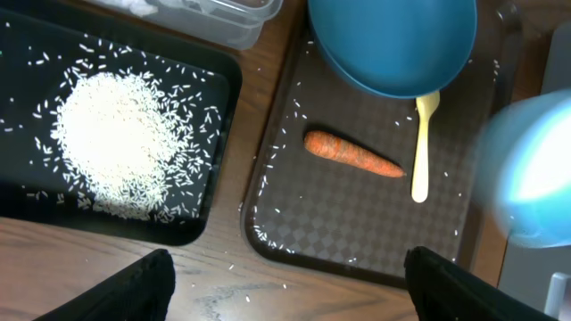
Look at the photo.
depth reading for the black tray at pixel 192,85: 12.0 inches
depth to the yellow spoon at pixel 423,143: 14.2 inches
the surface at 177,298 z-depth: 11.7 inches
